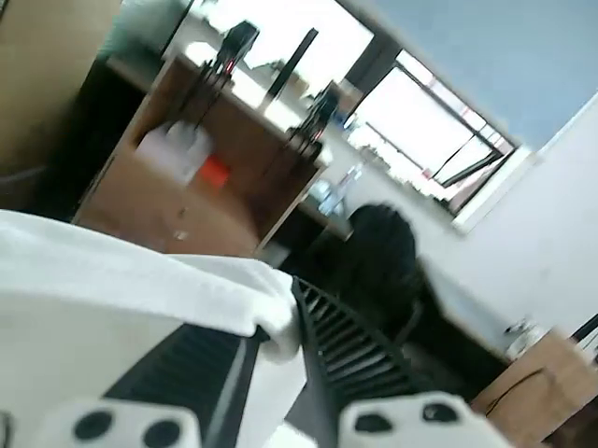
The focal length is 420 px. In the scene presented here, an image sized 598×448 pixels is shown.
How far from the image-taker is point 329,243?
2151 millimetres

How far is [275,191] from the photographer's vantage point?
2020mm

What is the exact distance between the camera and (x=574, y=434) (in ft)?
5.416

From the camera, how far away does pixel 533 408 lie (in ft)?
5.638

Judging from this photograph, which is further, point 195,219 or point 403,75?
point 403,75

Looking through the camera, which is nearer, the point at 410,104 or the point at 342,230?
the point at 342,230

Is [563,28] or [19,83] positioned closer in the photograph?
[19,83]

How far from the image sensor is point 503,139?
8.950ft

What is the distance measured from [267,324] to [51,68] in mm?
1855

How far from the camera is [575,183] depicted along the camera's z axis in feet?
9.090

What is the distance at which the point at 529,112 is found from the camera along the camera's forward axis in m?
2.608

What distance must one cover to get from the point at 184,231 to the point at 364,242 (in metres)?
0.867

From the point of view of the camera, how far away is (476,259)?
2990 mm

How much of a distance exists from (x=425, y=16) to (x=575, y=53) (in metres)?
0.908

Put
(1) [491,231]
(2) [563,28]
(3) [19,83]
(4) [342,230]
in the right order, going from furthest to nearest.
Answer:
(1) [491,231] > (2) [563,28] > (4) [342,230] > (3) [19,83]

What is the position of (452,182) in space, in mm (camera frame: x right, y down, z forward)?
(982, -284, 2859)

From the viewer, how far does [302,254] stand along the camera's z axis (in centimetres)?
219.2

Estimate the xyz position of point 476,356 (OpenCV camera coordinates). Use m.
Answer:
(0.910, 0.709, 2.274)

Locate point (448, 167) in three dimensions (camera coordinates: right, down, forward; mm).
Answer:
(944, -380, 2820)

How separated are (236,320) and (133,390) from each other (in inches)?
1.20

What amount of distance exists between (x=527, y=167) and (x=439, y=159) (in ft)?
1.854

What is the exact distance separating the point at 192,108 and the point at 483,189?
1.961m

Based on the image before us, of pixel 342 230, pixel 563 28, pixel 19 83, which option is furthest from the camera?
pixel 563 28
